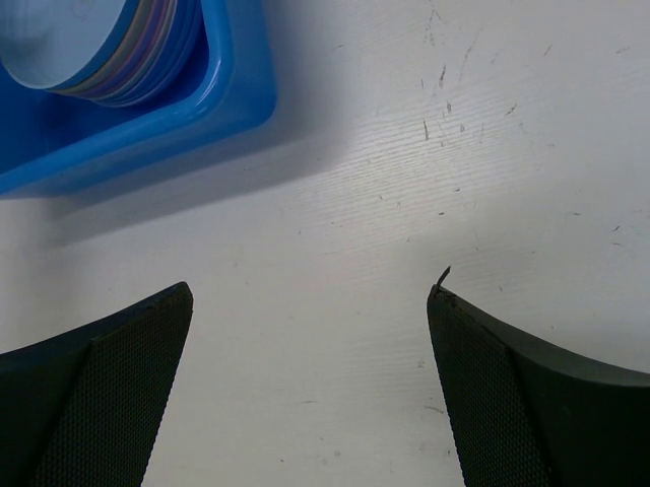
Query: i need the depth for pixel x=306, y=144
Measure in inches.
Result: about 14.3 inches
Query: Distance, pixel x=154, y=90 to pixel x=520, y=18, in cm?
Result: about 32.4 centimetres
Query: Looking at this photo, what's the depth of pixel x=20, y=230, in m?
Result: about 0.525 metres
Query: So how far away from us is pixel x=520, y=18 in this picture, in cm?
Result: about 29.3 centimetres
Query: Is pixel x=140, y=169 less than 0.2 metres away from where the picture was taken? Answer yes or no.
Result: no
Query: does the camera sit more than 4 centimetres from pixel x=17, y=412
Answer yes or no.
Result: yes
